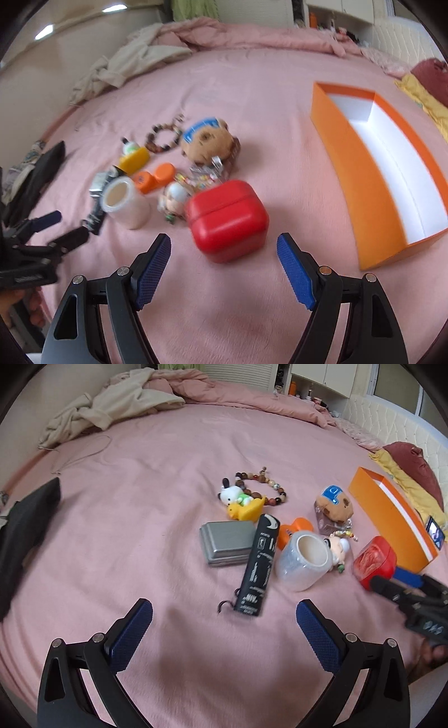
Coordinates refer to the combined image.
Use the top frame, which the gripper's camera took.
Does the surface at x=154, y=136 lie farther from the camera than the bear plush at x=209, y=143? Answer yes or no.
Yes.
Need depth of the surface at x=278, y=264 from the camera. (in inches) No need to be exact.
5 in.
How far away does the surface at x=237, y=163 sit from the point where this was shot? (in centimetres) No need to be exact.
20 cm.
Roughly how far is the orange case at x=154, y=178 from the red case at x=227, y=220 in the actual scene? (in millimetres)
127 mm.
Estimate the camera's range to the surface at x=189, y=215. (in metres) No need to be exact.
0.12 m.
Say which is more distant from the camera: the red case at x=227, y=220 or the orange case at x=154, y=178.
The orange case.
